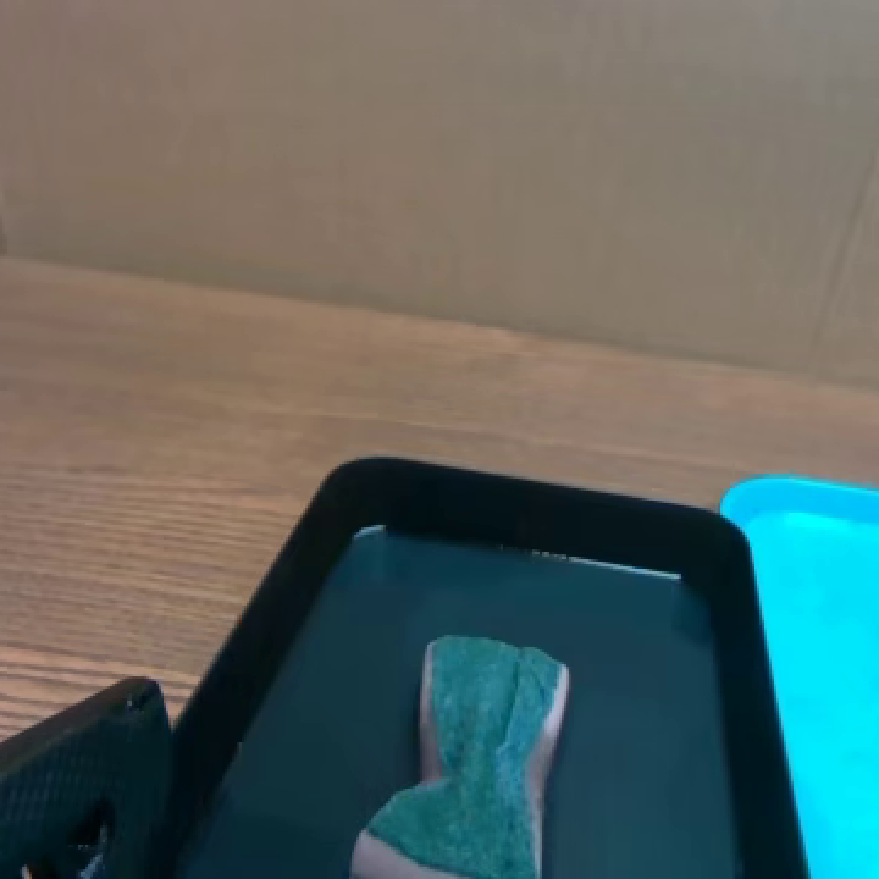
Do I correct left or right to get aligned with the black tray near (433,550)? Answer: left
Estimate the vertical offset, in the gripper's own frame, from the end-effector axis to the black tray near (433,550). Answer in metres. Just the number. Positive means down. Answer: +0.137
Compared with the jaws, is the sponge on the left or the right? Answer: left
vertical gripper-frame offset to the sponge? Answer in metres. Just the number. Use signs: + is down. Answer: +0.131
